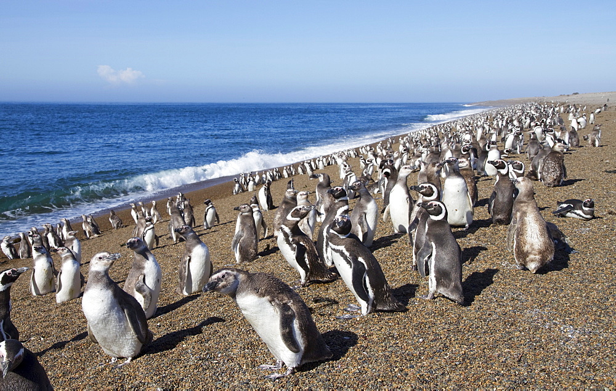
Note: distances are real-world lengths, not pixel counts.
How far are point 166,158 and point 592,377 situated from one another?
113ft

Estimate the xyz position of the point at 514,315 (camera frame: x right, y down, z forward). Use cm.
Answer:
(253, 147, 514)

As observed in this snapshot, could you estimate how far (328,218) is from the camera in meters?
8.03

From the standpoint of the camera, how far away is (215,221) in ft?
45.7

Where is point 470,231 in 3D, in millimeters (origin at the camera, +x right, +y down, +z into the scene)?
(3390, 746, 8750)

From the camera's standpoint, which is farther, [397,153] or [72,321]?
[397,153]

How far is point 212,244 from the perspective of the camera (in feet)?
35.5

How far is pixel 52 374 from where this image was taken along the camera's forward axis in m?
5.03

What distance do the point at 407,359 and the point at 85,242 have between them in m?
13.3

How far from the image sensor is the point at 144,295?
6109 millimetres

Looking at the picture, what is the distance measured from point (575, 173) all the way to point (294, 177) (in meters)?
14.9

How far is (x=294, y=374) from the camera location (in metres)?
4.32

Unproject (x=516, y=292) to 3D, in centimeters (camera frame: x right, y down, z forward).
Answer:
(286, 133, 575)

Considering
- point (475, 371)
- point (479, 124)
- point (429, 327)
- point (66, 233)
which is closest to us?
point (475, 371)

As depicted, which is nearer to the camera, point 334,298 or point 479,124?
point 334,298

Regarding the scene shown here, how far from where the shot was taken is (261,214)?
1068 centimetres

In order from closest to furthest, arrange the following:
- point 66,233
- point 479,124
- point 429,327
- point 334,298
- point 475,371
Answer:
point 475,371 → point 429,327 → point 334,298 → point 66,233 → point 479,124

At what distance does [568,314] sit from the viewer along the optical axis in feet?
16.6

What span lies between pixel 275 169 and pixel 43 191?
1275 centimetres

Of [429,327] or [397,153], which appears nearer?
[429,327]

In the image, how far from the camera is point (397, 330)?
4.99m

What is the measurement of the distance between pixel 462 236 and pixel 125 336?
6370 millimetres

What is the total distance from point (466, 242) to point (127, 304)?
6.03 metres
